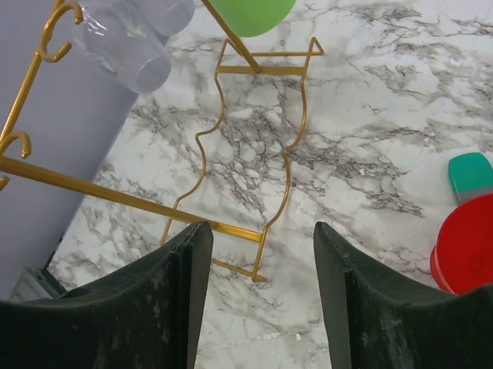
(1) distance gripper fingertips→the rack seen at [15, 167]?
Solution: 5.6 inches
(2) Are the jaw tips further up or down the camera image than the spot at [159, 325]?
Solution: up
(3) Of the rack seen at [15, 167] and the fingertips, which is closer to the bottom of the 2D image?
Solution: the fingertips
